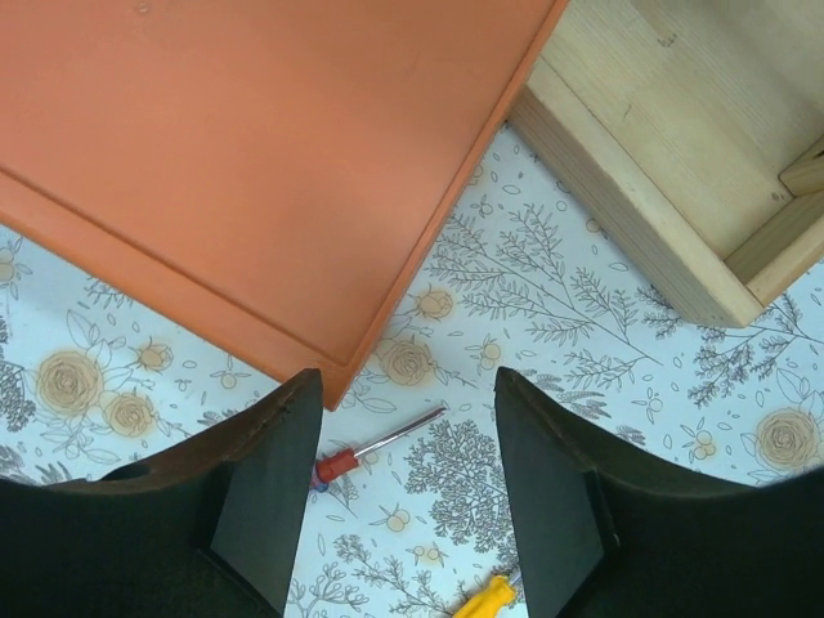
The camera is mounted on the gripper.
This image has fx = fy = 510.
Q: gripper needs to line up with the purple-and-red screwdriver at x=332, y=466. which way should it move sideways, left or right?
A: left
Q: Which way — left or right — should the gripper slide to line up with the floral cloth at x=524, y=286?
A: right
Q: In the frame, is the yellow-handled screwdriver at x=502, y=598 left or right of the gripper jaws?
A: right
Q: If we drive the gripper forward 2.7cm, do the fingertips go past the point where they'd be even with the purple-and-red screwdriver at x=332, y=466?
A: no
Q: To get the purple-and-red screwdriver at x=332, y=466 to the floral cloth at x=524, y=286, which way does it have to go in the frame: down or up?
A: up
